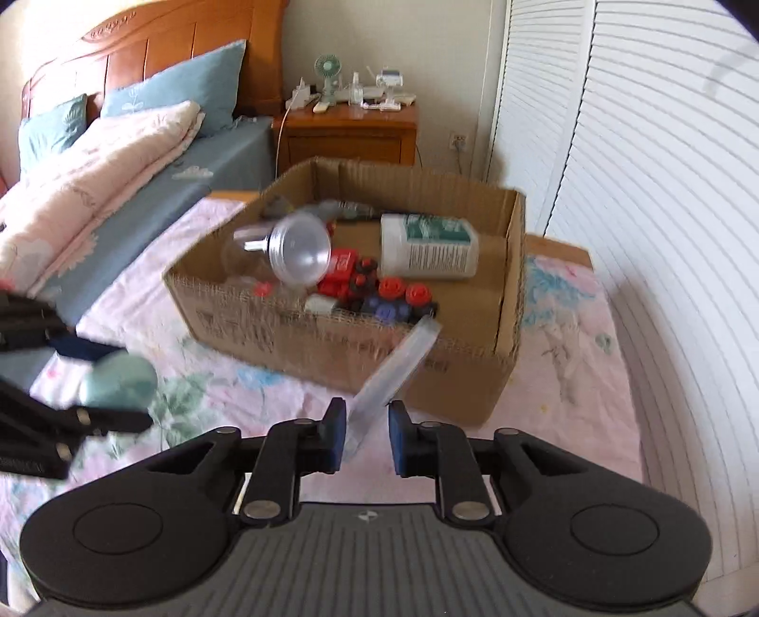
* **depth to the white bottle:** 0.283 m.
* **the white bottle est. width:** 0.082 m.
